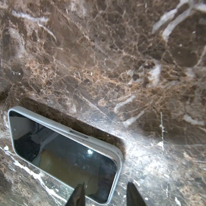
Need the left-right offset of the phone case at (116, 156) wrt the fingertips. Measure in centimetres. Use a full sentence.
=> The left-right offset of the phone case at (116, 156) with respect to the end effector is 1.1 centimetres right.
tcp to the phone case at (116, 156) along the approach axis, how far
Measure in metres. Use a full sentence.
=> In the pointing direction, the distance still to close between the jaws and the phone case at (116, 156) is 0.034 metres.
